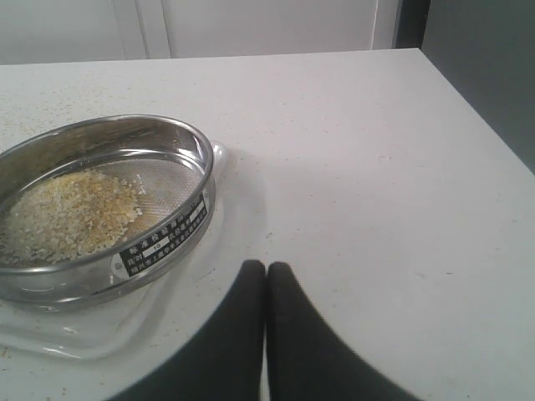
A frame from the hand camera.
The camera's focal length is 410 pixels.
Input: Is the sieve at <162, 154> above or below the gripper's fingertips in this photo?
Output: above
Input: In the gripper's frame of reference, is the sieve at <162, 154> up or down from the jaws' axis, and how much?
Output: 5.1 cm down
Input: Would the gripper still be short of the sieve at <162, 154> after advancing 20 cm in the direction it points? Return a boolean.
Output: true
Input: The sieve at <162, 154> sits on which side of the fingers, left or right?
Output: left
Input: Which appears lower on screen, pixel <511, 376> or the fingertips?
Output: pixel <511, 376>
